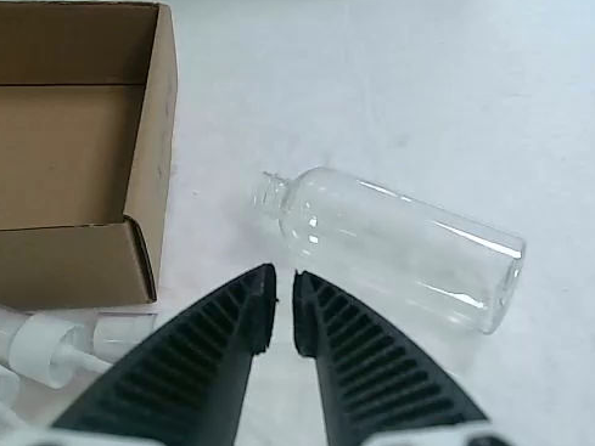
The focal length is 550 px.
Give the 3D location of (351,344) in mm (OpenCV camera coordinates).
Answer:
(10, 24, 107)

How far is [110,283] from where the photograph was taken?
247 mm

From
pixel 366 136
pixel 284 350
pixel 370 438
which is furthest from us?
pixel 366 136

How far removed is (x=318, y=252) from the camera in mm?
297

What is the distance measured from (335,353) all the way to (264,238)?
199 millimetres

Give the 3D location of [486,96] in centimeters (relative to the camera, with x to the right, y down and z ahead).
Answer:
(14.0, -9.4, 40.1)

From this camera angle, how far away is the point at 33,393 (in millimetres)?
235

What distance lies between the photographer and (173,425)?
86mm

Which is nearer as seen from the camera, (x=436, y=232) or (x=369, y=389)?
(x=369, y=389)

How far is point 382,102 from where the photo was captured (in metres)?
0.390

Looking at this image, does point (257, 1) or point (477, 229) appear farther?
point (257, 1)

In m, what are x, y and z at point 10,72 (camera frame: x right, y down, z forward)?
(-0.190, -0.100, 0.364)

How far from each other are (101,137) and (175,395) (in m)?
0.294

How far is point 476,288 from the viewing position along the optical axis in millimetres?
283

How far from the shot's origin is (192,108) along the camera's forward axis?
1.222 ft

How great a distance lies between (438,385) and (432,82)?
1.159ft

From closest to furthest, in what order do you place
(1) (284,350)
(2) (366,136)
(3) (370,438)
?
(3) (370,438) → (1) (284,350) → (2) (366,136)

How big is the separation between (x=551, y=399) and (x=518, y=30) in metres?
0.340

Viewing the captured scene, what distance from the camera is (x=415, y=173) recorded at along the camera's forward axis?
0.342 metres

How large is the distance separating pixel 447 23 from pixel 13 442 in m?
0.473

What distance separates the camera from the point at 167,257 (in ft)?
0.950

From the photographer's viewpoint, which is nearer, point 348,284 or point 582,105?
point 348,284

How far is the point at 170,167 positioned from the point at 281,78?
0.121m
